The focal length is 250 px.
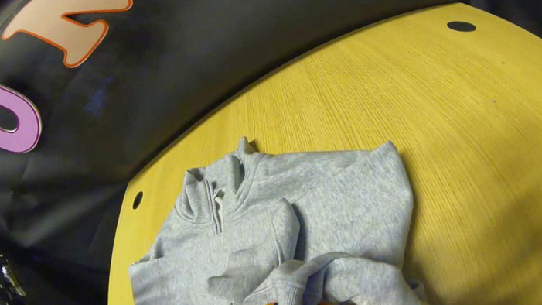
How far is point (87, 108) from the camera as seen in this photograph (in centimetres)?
39.8

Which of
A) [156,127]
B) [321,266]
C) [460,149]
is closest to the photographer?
[321,266]

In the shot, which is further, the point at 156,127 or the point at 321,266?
the point at 156,127

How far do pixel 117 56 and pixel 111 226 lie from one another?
58.5cm

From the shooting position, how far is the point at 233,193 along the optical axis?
32.6 centimetres

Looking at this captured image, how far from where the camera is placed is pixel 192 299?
0.261 meters

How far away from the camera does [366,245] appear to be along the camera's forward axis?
175 mm

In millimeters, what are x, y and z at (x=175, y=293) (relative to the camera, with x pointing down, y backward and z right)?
(220, -283, -144)

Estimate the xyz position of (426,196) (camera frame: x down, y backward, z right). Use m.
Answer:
(0.039, -0.194, 0.143)

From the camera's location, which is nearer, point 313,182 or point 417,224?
point 417,224

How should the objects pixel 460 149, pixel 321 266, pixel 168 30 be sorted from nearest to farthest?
pixel 321 266, pixel 460 149, pixel 168 30

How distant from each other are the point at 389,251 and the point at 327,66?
0.379 meters

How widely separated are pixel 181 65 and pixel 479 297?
1.802ft

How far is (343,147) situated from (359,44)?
282mm

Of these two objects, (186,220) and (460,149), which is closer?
(460,149)

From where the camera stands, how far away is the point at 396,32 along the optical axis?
38.8 centimetres

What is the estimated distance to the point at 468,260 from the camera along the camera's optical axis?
0.134 meters

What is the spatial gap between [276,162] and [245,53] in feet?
0.923

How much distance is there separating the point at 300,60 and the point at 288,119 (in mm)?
199

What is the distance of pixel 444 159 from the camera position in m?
0.204

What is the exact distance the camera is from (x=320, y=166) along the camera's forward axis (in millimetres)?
270

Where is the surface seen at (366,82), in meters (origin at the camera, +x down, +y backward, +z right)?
(-0.126, -0.343, 0.139)

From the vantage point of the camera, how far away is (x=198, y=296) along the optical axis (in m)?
0.258
